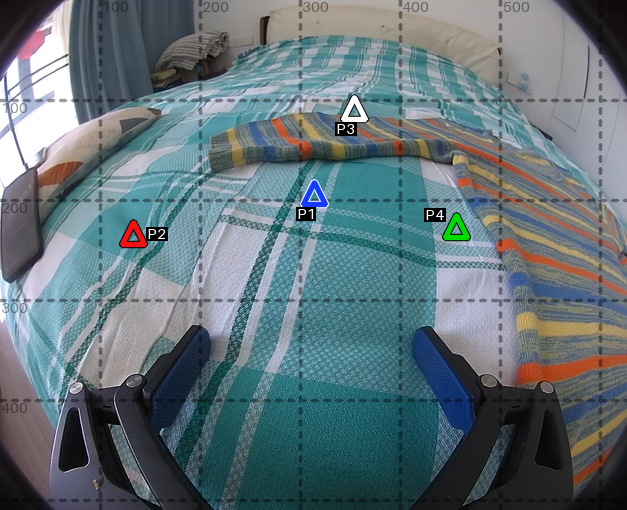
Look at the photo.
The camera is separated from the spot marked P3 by 30.0 centimetres.
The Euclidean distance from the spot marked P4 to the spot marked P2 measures 22.4 centimetres.
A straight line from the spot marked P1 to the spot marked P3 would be 23.4 centimetres long.
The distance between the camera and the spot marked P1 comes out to 15.9 centimetres.
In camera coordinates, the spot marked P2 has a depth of 13.8 centimetres.
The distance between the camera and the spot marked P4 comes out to 14.1 centimetres.
